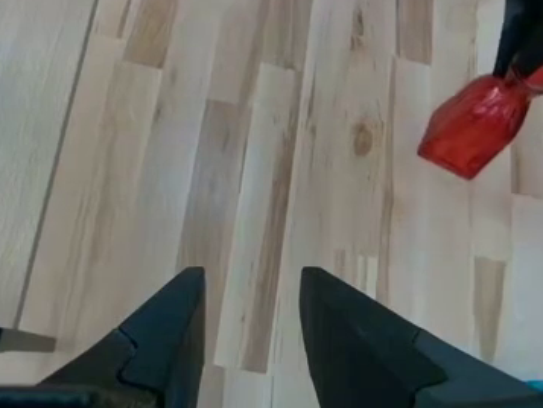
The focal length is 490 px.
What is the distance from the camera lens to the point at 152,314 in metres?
0.079

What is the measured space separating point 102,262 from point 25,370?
99mm

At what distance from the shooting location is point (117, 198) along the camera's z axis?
0.404 metres

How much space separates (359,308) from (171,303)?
3.2cm

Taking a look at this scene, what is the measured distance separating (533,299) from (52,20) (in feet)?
1.528

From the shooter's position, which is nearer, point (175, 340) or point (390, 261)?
point (175, 340)

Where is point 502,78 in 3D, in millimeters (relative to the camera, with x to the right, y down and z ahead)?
(167, -92, 381)

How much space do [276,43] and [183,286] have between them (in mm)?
430

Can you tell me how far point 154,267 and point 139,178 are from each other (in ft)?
0.253

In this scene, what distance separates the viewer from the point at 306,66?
0.487 metres

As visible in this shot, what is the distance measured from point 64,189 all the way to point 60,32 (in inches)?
6.15

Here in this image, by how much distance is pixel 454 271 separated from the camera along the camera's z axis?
469mm

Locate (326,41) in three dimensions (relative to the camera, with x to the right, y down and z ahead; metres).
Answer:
(0.053, -0.162, 0.501)

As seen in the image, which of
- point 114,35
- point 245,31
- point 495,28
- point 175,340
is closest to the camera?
point 175,340

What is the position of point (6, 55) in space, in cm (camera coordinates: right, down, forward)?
(-15.0, -8.4, 26.3)

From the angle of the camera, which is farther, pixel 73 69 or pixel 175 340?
pixel 73 69

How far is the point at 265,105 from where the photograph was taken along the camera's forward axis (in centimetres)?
46.4

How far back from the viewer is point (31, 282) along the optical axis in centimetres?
36.9

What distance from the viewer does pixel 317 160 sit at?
463mm

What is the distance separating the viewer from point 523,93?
15.36 inches

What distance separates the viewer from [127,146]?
41.9cm

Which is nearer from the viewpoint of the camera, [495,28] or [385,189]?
[385,189]

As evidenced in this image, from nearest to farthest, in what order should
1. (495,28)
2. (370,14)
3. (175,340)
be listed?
(175,340) → (370,14) → (495,28)
